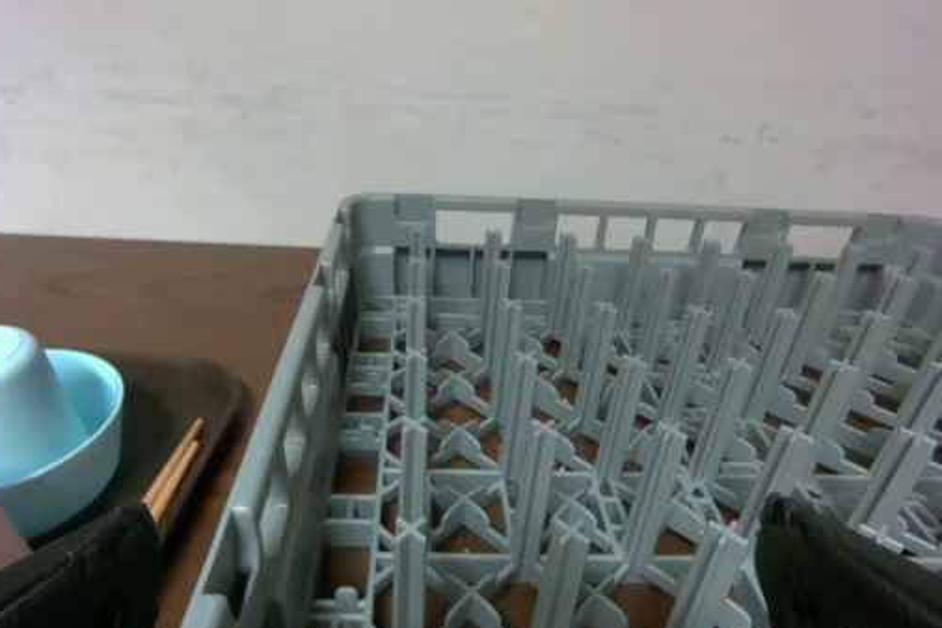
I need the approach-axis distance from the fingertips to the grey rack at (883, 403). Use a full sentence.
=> The forward offset of the grey rack at (883, 403) from the gripper's fingertips along the gripper's pointing direction is 28.5 centimeters.
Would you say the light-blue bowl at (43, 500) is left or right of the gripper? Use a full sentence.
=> To line up with the light-blue bowl at (43, 500), the gripper must shift left.
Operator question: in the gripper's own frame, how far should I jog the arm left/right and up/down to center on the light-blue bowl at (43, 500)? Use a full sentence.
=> The in-plane displacement from the gripper axis to the light-blue bowl at (43, 500) amounts to 18.8 centimeters to the left and 11.5 centimeters down.
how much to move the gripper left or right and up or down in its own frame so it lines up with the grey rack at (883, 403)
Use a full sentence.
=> The in-plane displacement from the gripper axis to the grey rack at (883, 403) amounts to 30.0 centimeters to the right and 14.4 centimeters down.
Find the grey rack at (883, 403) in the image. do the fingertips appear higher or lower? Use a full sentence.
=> The fingertips are lower in the image.
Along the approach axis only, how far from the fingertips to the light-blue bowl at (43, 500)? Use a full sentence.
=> The axial distance from the jaws to the light-blue bowl at (43, 500) is 14.8 centimeters.
